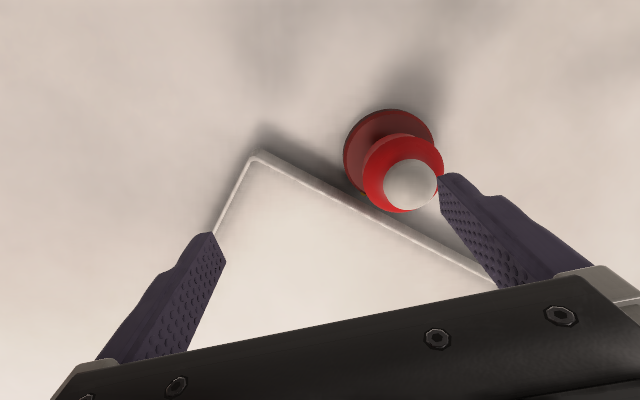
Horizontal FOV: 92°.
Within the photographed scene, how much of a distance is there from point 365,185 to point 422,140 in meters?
0.040

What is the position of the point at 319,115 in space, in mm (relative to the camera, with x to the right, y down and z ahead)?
(0, -58, 211)

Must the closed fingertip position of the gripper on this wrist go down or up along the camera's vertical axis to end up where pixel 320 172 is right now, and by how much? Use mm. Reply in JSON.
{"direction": "up", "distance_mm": 31}

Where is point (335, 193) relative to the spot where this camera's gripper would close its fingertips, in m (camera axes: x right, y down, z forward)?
(0.009, -0.015, 0.068)

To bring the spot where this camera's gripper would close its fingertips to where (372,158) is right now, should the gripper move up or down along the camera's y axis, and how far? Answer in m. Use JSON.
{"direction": "up", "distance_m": 0.034}

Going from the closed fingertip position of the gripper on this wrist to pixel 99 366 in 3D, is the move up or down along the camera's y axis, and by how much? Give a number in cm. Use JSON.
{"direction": "down", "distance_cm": 3.5}

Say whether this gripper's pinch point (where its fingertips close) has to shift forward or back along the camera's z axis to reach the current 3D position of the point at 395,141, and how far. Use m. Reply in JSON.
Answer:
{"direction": "forward", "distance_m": 0.019}

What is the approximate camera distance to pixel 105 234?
0.248 meters

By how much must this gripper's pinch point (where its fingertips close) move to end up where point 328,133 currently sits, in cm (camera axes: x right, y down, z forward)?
(0.4, -5.7, 6.4)

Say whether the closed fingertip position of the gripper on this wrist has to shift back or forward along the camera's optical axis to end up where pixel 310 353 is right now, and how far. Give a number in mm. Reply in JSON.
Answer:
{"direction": "back", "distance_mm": 94}

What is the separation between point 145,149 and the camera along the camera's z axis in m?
0.219

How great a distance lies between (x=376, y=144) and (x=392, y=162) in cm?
2.2

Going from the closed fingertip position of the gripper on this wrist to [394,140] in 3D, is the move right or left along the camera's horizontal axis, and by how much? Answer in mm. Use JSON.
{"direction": "right", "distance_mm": 39}

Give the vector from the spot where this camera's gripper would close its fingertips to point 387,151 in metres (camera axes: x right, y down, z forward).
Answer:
(0.035, -0.037, 0.018)

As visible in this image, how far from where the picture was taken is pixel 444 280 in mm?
270

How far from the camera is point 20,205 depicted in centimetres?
23.5

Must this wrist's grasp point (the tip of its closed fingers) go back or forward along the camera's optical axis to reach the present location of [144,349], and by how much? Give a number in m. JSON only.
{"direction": "back", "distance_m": 0.058}

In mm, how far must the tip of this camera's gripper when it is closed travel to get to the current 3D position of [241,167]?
101

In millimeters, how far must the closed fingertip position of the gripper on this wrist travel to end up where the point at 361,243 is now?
108

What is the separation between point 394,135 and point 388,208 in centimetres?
4.4
